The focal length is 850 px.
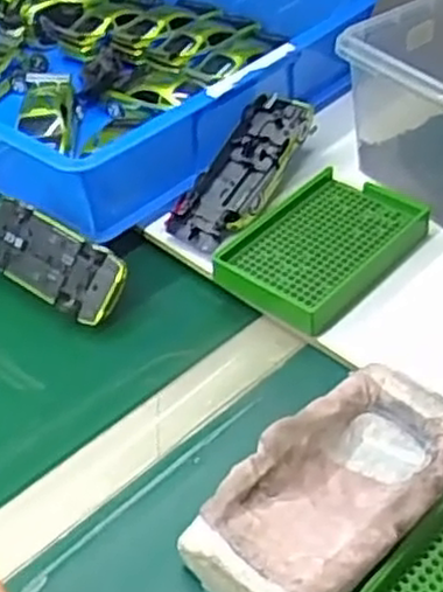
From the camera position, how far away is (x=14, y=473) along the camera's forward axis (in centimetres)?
51.1

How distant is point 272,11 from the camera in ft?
2.767

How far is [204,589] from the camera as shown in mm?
446

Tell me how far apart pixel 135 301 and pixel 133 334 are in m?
0.034

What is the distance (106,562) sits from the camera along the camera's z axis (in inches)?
18.07

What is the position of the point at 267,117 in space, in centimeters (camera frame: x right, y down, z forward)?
(3.6, -13.8, 65.2)

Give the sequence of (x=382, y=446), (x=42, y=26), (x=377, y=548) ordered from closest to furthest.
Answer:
(x=377, y=548)
(x=382, y=446)
(x=42, y=26)

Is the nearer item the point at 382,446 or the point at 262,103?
the point at 382,446

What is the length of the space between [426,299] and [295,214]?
0.110 m

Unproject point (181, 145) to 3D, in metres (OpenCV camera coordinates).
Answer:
(-0.031, -0.115, 0.643)

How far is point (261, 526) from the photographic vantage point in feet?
1.456

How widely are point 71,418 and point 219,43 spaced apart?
0.409 metres

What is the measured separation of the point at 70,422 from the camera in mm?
536

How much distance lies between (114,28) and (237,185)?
294mm

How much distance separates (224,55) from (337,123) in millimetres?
131

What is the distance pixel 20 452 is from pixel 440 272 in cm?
30.8

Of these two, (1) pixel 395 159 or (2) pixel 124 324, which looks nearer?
(2) pixel 124 324

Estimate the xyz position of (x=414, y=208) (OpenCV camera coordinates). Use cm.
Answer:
(13.8, -6.3, 61.4)

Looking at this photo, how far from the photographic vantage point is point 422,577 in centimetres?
43.2

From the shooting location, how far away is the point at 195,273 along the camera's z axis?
24.82 inches

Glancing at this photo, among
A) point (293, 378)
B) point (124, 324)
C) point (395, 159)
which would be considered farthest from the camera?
point (395, 159)

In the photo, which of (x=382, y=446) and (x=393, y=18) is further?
(x=393, y=18)

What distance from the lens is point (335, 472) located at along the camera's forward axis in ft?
1.567
